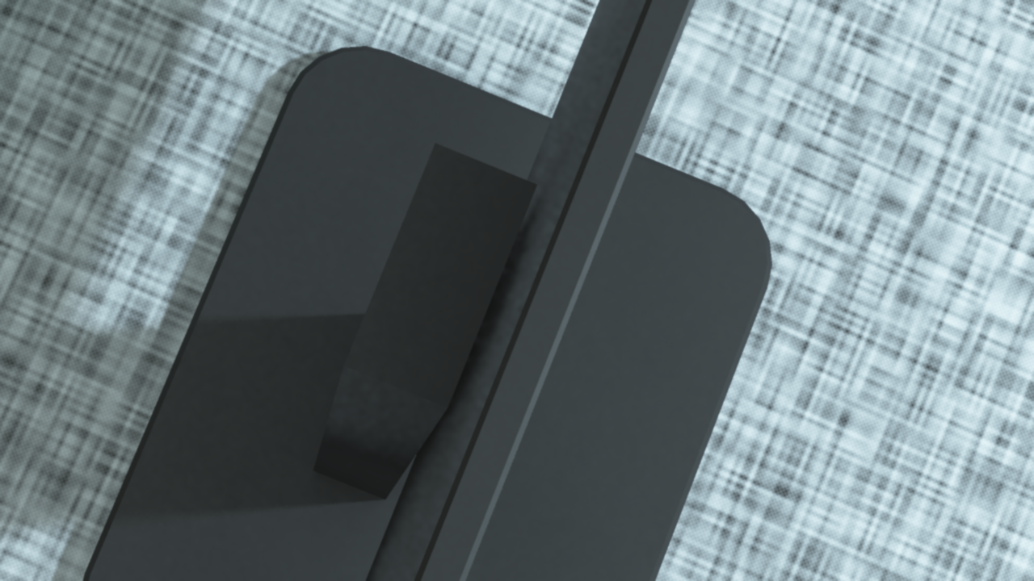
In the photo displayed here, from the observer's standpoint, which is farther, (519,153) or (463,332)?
(519,153)

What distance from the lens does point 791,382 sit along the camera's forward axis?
90.7 cm

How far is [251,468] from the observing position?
87.5 cm

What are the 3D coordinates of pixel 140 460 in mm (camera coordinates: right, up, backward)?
(-120, -54, -872)

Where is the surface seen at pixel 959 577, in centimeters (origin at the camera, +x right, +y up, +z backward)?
(14.6, -9.4, -90.3)

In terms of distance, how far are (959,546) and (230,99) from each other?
28.2 cm

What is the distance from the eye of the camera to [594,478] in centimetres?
88.5

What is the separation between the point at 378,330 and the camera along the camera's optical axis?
0.613 m

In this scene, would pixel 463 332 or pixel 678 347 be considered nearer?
pixel 463 332

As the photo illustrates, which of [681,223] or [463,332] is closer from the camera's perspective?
[463,332]

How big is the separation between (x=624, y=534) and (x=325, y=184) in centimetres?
14.9

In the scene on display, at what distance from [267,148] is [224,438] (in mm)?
96

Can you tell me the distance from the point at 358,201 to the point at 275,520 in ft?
0.351

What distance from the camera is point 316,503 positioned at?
875 millimetres

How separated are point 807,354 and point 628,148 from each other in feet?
1.460

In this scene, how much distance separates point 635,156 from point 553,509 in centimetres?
11.9

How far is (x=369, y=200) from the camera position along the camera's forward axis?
89.2 centimetres

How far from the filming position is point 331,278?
0.887m

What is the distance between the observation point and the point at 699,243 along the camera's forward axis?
901 mm

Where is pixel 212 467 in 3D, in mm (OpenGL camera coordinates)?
(-97, -56, -874)

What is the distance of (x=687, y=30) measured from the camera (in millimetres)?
922
